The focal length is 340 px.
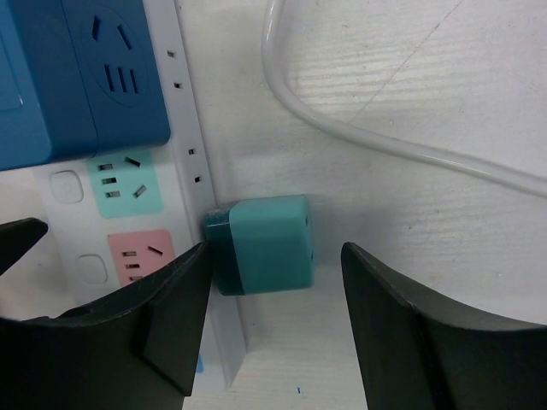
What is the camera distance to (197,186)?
148 millimetres

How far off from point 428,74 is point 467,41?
0.058ft

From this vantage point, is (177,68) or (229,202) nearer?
(177,68)

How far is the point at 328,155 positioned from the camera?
0.15 m

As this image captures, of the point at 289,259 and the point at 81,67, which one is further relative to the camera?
the point at 289,259

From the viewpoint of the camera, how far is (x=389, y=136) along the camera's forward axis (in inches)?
5.70

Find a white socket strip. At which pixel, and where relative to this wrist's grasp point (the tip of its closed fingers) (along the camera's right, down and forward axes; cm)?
(190, 128), offset (-3.8, -5.4, -0.3)

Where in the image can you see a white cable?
(367,137)

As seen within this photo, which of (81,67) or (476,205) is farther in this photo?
(476,205)

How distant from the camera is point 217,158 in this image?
164 millimetres

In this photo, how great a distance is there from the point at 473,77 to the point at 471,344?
0.12 m

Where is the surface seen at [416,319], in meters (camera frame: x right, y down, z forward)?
(0.028, 0.022, 0.069)

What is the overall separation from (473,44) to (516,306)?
11.5 cm

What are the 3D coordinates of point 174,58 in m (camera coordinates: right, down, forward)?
(-0.044, -0.063, 0.139)

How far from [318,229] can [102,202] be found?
0.325 ft

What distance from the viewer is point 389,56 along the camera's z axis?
13.7 cm

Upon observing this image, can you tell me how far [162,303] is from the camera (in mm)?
88

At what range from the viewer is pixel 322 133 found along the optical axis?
0.15m

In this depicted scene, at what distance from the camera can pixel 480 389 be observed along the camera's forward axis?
2.04 inches

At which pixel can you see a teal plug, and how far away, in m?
(265, 246), 0.140 m
